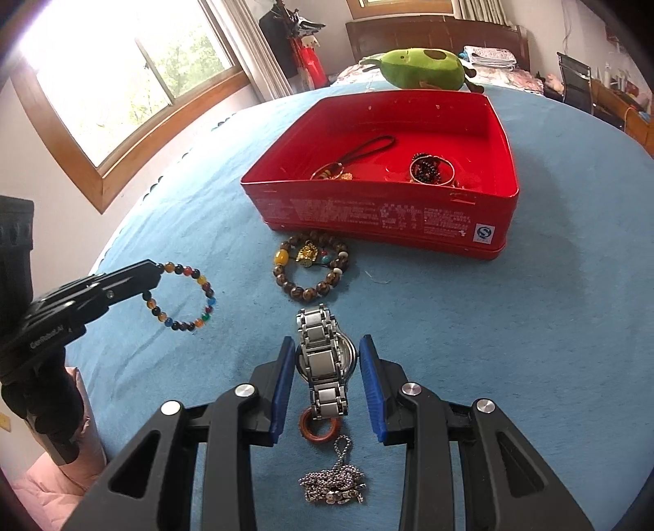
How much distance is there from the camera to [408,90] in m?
0.262

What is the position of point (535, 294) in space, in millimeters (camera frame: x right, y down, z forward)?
(167, 13, 150)

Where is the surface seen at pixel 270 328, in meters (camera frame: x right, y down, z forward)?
(-0.048, 0.043, 0.210)

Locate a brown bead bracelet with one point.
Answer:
(327, 286)

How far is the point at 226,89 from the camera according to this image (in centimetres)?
135.4

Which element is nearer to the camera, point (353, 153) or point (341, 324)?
point (341, 324)

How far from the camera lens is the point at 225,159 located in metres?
0.464

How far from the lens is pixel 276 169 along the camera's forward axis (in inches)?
10.84

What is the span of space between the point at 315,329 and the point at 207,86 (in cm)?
201.7

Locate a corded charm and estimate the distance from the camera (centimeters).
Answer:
[374,145], 31.7 centimeters

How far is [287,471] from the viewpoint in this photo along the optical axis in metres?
0.143

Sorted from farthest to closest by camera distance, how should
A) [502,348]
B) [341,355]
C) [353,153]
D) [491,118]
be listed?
[353,153] > [491,118] > [502,348] > [341,355]

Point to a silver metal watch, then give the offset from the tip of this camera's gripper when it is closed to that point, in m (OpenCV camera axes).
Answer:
(322, 360), offset (-0.003, 0.001, -0.018)

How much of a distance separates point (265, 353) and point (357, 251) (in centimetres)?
12.0

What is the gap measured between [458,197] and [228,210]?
301mm

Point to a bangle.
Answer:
(431, 169)

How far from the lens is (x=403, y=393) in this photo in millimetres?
75

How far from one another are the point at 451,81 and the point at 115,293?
0.593 metres

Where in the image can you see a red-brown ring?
(321, 435)

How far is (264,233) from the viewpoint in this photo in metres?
0.279

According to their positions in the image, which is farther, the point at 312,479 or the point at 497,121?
the point at 497,121

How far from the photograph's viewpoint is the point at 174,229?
1.212 ft

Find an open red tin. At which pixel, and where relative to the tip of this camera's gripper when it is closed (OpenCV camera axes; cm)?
(379, 216), offset (4.1, -8.7, 6.6)
